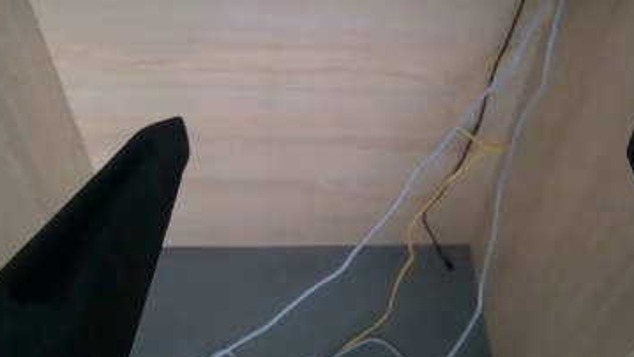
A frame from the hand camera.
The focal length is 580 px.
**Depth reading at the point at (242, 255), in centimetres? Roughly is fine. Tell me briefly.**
Looks like 119 centimetres.

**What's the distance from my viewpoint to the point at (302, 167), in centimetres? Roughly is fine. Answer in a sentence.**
That's 104 centimetres.

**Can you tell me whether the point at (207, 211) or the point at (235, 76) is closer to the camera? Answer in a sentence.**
That's the point at (235, 76).

